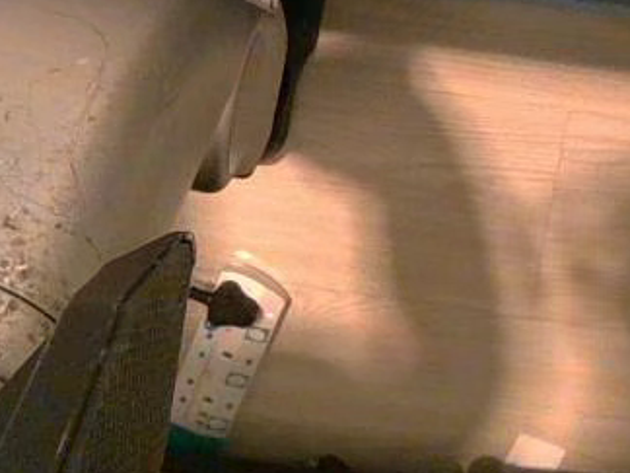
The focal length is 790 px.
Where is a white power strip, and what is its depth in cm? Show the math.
Location: (224, 357)
Edge pixels: (192, 433), (262, 271)
Apparent size = sqrt((262 - 192)^2 + (433 - 271)^2) = 176 px
Physical size ≈ 15.5 cm
Depth = focal length * physical size / apparent size = 790 * 15.5 / 176 = 69.6 cm
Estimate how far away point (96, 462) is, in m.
0.07
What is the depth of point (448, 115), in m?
0.63
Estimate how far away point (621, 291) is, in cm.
63.3
